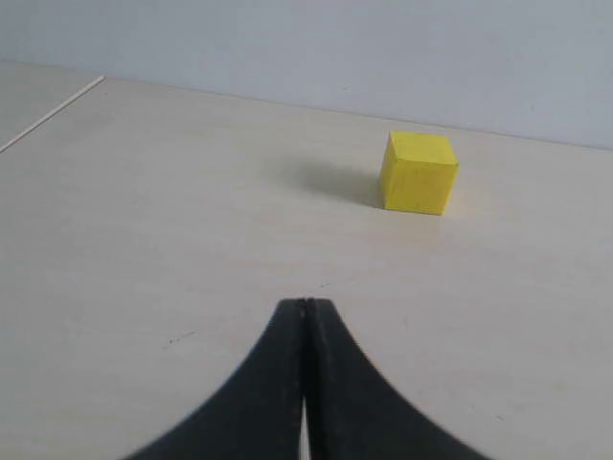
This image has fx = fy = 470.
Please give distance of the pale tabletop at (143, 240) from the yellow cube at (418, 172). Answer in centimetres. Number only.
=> 25.8
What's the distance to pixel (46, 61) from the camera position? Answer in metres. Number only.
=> 0.710
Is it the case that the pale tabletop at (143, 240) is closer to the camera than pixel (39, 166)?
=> yes
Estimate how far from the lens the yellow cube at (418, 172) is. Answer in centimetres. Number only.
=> 44.9
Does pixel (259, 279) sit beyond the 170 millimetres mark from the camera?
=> yes
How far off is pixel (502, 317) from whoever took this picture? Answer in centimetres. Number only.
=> 37.0
